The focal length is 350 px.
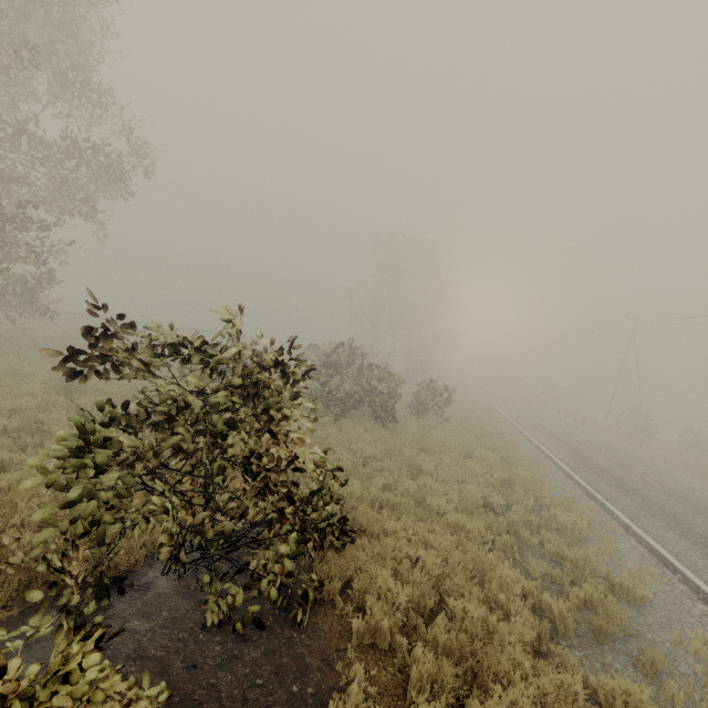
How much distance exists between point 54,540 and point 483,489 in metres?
9.68

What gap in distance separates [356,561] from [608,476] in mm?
13980

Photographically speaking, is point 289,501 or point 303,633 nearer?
point 289,501

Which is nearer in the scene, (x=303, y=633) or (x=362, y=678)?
(x=362, y=678)

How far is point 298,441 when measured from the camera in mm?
4074

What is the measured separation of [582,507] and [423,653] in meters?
8.37

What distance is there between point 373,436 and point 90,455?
10472 mm

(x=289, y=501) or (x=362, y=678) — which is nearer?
(x=289, y=501)

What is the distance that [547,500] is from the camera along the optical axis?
10.2 meters

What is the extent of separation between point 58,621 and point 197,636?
1.58m

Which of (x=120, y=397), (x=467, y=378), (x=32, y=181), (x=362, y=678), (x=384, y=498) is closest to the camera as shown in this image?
(x=362, y=678)

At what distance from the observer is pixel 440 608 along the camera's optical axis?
5.52 meters

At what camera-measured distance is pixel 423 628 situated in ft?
15.4

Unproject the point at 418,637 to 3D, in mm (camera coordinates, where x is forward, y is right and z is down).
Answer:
(4742, 867, 3801)

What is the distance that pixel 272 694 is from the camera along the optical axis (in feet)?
12.3

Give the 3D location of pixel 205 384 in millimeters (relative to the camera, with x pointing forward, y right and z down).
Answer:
(3945, -1658, 339)

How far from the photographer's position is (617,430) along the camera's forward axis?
33500 mm

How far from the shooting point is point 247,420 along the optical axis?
177 inches

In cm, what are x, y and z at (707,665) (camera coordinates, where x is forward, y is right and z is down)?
(522, 521, 459)

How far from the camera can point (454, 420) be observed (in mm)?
20578

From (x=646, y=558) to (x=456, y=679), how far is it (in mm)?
7255

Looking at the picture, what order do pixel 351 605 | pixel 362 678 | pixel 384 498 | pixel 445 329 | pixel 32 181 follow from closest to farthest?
pixel 362 678 < pixel 351 605 < pixel 384 498 < pixel 32 181 < pixel 445 329

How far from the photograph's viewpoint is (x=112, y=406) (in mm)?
4078
